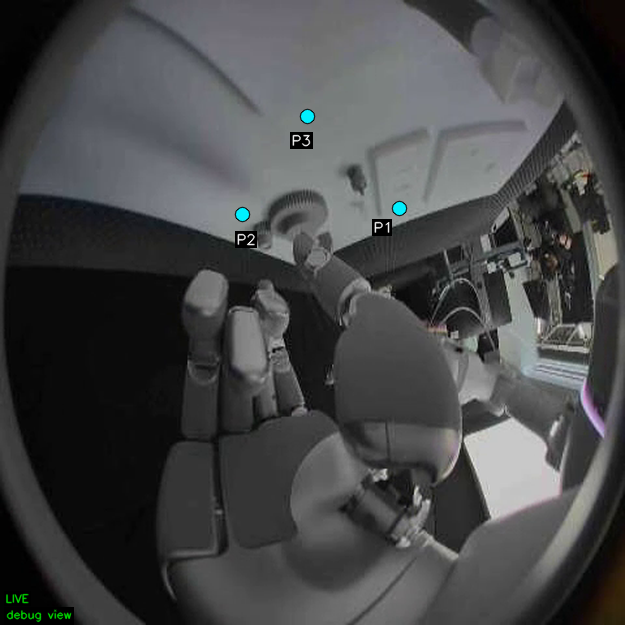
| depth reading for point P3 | 8.0 centimetres |
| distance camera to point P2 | 15.3 centimetres |
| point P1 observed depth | 20.0 centimetres |
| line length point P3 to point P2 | 9.7 centimetres |
